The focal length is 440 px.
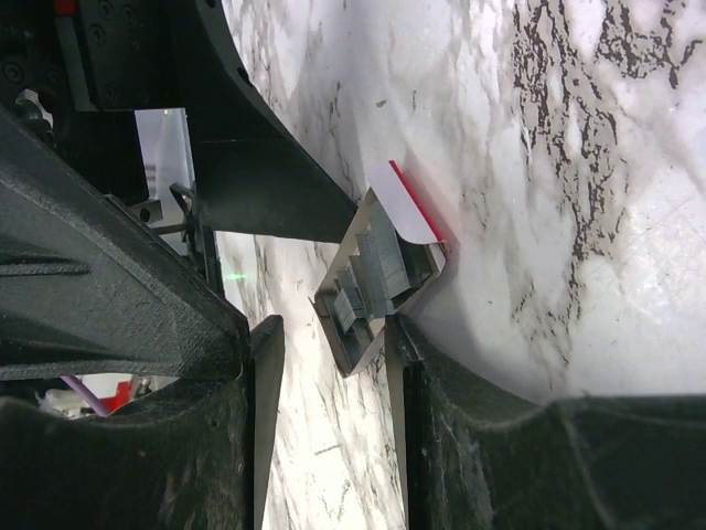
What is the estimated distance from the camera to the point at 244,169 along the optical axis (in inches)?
6.97

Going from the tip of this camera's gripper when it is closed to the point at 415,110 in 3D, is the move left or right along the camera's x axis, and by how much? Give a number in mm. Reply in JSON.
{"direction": "right", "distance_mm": 27}

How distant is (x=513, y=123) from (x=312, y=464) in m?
0.19

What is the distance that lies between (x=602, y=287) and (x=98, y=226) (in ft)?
0.34

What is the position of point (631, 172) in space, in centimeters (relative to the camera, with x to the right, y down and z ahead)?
(5.6, -1.9, 8.8)

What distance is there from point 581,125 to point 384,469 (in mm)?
136

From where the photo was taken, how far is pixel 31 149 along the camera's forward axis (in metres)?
0.08

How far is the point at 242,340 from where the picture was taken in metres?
0.09

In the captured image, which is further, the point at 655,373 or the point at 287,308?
the point at 287,308

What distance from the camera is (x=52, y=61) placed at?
14.1cm

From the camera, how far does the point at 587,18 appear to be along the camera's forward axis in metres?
0.09

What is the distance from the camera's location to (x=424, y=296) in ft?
0.47

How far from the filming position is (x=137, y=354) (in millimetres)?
91

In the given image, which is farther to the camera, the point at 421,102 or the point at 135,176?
the point at 135,176

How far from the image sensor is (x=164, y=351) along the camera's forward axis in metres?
0.09

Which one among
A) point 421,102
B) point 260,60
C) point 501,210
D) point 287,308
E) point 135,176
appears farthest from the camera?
point 260,60

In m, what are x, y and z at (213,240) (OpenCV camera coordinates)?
(-0.127, -0.024, 0.388)

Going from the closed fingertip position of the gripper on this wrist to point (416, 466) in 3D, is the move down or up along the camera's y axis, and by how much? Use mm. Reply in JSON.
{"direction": "down", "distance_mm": 21}

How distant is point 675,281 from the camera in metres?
0.08

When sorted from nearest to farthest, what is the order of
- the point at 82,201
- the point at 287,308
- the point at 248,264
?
the point at 82,201 → the point at 287,308 → the point at 248,264

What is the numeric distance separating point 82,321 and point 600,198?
0.11 metres

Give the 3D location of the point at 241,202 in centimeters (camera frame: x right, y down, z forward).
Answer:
(-4.8, -2.7, 18.4)

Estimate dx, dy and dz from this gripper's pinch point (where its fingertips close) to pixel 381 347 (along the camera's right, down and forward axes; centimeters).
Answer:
(1.7, 1.2, 1.5)

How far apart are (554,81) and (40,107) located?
0.515ft

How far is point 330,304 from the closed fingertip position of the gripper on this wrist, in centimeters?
3.7

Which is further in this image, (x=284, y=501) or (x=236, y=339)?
(x=284, y=501)
